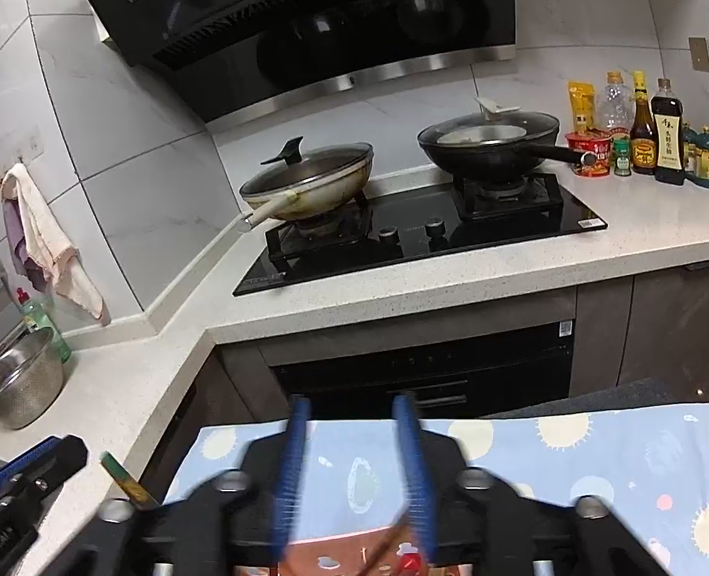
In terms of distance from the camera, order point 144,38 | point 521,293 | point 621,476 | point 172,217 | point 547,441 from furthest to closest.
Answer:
point 172,217 → point 144,38 → point 521,293 → point 547,441 → point 621,476

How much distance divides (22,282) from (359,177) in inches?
33.70

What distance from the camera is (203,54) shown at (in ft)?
2.64

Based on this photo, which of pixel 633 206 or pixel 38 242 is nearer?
pixel 38 242

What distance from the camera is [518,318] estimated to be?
63.1 centimetres

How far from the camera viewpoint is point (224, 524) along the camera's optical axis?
65 millimetres

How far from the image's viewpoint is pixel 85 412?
561mm

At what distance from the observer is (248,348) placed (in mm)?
729

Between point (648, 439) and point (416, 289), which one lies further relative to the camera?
point (416, 289)

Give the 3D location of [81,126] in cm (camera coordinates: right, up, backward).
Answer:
(-54.1, 33.3, -58.9)

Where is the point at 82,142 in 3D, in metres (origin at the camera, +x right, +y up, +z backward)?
(-0.533, 0.296, -0.594)

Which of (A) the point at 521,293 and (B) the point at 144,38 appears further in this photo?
(B) the point at 144,38

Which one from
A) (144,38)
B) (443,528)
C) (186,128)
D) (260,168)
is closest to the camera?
(443,528)

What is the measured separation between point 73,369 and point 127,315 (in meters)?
0.21

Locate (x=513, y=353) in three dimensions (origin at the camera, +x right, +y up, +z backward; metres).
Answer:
(0.294, -0.118, -0.673)

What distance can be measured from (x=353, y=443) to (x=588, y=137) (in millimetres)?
935

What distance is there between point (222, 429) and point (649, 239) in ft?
2.58

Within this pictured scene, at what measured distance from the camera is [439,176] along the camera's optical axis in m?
1.07

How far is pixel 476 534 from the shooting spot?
6.2 centimetres

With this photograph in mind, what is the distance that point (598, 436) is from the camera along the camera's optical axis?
34.8cm

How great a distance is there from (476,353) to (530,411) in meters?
0.28

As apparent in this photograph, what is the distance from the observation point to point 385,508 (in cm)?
36.4

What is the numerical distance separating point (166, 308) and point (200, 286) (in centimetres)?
13.5
